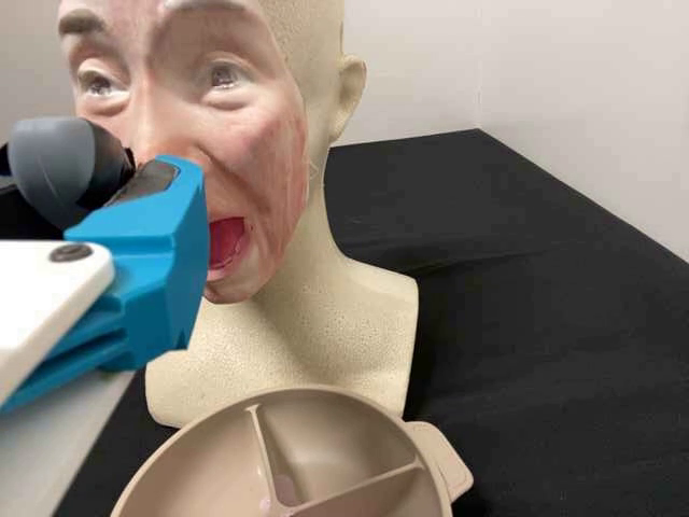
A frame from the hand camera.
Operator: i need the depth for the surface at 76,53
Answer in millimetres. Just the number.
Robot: 196
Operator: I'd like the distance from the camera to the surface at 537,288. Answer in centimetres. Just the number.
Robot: 45.4
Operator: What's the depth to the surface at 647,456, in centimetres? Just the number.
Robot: 29.5
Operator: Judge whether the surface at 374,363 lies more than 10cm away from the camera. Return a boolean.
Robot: True
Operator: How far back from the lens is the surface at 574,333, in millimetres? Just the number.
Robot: 396
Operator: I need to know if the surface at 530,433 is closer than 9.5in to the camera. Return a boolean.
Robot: False
